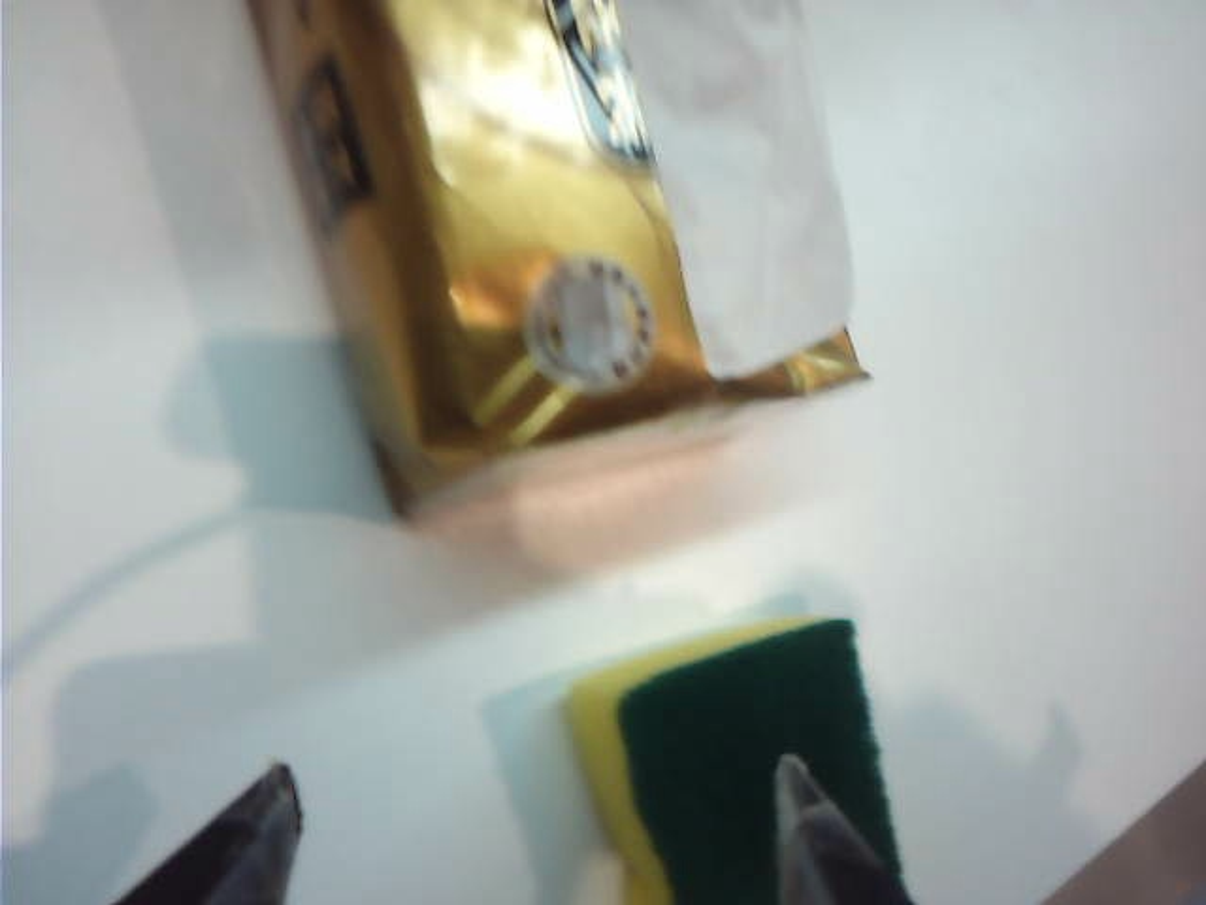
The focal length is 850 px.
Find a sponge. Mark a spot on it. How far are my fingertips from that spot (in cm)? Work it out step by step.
Where the fingertips would meet: pixel (535, 798), depth ≈ 9.5 cm
Sponge: pixel (684, 726), depth ≈ 18.4 cm
Forward = object depth - fingertip depth = 18.4 - 9.5 = 8.9 cm
Right of the fingertips ≈ 2.3 cm
Down from the fingertips ≈ 2.0 cm
Distance = sqrt(forward^2 + right^2 + down^2) = sqrt(8.9^2 + 2.3^2 + 2.0^2) = 9.4 cm
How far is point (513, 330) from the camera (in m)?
0.148
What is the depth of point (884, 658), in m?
0.252
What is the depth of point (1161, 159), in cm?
38.7
